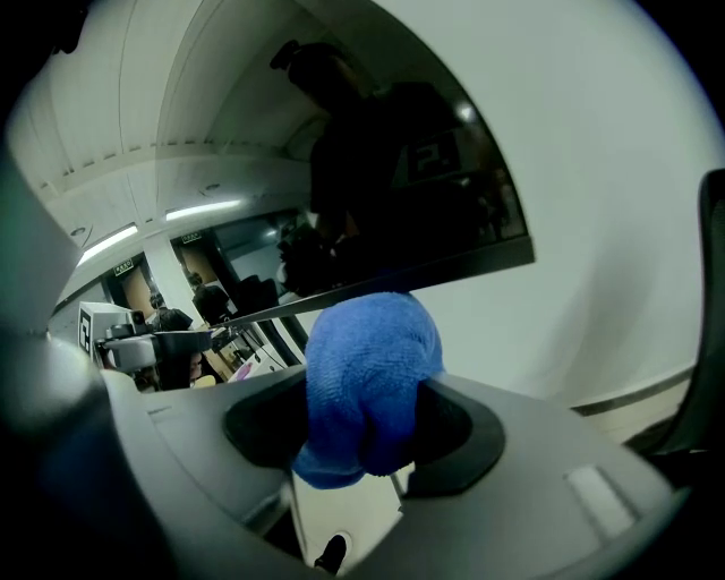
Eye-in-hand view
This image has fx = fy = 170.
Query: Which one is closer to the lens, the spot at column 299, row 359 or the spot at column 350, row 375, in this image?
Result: spot at column 350, row 375
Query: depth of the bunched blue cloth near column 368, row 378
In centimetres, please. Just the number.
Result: 6.4
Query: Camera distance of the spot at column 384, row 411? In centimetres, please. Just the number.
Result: 6.2
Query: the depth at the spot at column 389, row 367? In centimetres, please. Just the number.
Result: 6.4
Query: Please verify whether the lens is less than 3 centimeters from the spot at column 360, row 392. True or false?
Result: False
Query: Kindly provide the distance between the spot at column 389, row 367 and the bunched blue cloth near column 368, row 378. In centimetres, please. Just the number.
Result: 0.9
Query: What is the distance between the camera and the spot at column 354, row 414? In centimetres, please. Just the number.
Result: 6.2
